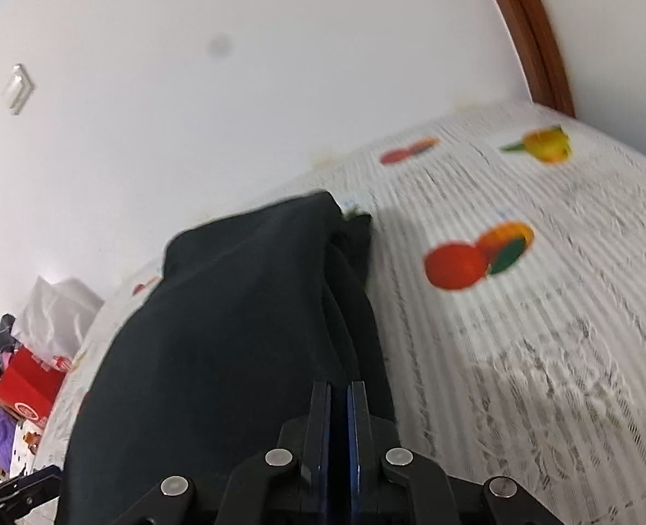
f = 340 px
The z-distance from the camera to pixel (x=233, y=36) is 41 cm.
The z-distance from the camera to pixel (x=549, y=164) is 25 cm.
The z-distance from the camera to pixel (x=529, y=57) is 37 cm.
